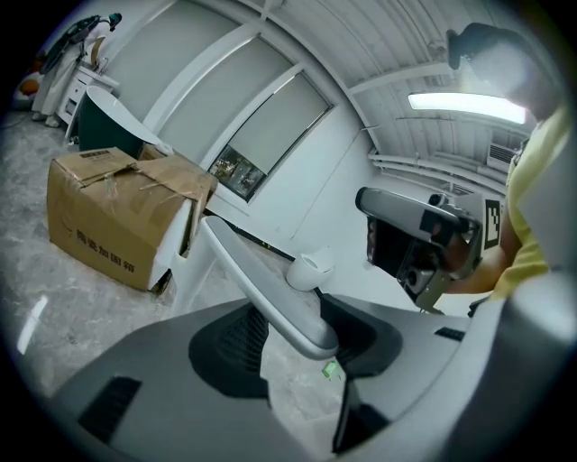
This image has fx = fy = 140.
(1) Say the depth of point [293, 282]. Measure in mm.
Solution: 1778 mm
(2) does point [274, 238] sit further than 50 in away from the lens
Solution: yep
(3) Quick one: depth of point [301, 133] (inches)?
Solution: 71 in
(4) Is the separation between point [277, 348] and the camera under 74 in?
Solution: yep
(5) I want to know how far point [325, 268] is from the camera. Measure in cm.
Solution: 190 cm
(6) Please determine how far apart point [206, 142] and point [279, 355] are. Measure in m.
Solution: 2.39 m
